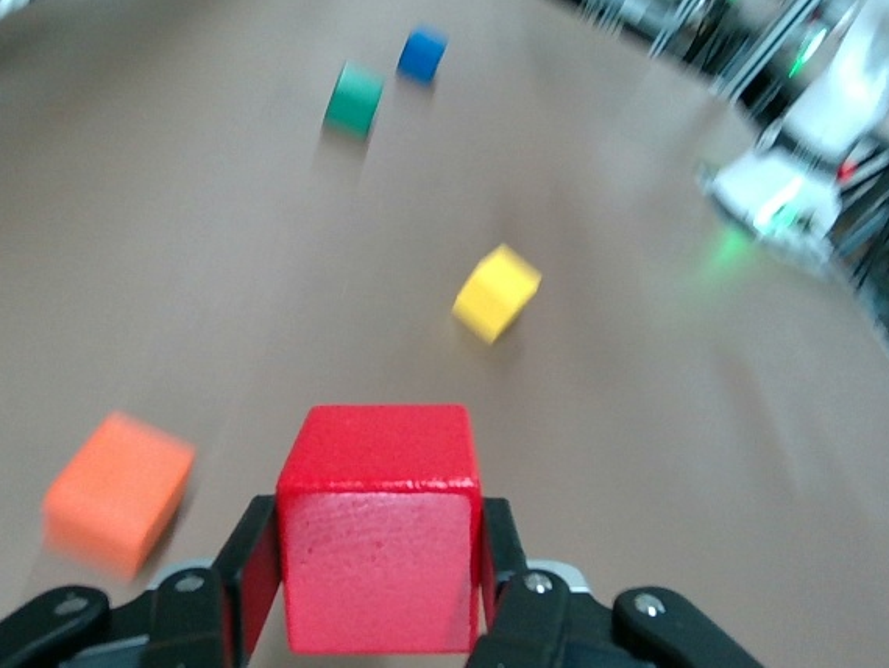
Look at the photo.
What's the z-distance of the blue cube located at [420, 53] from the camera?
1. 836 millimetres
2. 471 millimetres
1
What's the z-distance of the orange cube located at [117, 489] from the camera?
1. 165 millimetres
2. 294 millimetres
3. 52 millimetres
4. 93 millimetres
2
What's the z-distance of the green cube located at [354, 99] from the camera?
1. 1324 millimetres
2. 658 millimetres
2
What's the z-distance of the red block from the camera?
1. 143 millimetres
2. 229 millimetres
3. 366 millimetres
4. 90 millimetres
1
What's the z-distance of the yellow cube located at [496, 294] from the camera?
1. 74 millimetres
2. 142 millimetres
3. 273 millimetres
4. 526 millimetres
4
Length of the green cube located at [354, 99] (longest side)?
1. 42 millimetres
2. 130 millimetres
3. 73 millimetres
3
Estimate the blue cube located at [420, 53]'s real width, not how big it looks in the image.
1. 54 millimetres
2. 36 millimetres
1
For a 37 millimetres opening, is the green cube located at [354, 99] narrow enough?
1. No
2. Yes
1
